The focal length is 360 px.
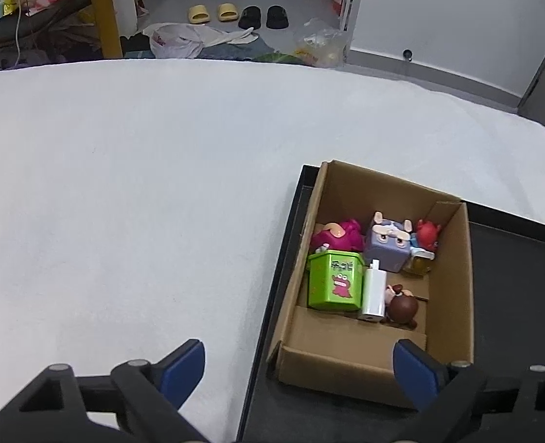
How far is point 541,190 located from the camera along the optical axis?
0.502 meters

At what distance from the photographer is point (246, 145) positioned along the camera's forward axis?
52.0 cm

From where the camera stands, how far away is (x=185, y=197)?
45.8cm

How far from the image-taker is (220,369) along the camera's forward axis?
33.1cm

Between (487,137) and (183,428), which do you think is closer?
(183,428)

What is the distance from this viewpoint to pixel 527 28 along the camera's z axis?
116.1cm

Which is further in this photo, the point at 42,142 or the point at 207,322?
the point at 42,142

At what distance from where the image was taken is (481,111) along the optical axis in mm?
621

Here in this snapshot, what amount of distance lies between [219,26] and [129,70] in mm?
1305

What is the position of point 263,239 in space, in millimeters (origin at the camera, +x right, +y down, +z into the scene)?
(-10, 21, 422)

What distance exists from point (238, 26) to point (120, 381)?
77.79 inches

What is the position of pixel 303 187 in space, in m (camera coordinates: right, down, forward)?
(0.040, -0.044, 0.468)

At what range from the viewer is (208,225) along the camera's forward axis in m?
0.432

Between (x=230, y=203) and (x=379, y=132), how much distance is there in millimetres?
274

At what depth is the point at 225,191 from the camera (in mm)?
464

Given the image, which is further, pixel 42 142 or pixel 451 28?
pixel 451 28

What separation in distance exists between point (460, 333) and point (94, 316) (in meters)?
0.370

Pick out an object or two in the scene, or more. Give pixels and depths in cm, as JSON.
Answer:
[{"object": "toys", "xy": [381, 245], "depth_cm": 36.3}]
